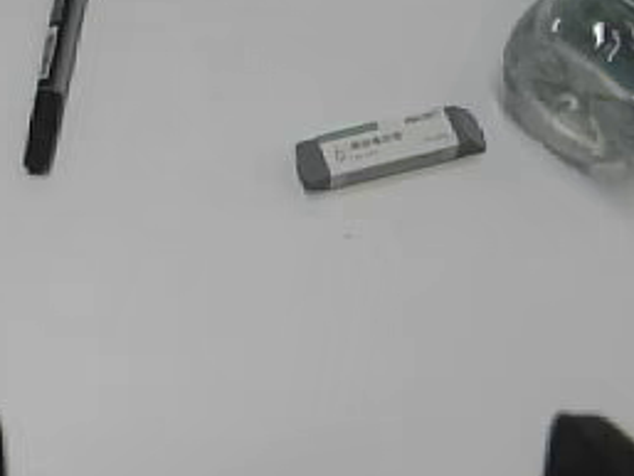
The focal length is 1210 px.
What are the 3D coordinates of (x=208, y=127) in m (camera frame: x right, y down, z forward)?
(-0.036, -0.037, 0.398)

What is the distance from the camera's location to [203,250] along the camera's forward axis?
0.375 m

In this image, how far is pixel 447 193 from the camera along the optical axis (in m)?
0.395

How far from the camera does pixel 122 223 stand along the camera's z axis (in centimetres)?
37.7

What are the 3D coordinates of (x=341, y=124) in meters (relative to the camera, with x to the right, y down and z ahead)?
(0.008, -0.038, 0.404)

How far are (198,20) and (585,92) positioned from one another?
0.440 feet

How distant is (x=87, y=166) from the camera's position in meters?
0.386

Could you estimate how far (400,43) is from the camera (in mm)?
424

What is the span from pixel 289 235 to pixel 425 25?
10.0cm

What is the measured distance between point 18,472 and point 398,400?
0.110 metres

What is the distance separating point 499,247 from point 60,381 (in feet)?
0.467

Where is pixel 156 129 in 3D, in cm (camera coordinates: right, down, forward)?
(-5.3, -3.6, 39.5)

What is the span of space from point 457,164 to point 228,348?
0.101 metres

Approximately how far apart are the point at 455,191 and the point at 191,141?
0.088 meters

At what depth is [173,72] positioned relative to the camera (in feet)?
1.338

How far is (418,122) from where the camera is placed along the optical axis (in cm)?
39.9

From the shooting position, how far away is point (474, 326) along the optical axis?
14.65 inches

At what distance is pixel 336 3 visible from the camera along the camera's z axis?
0.430 metres

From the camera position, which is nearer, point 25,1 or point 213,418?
point 213,418
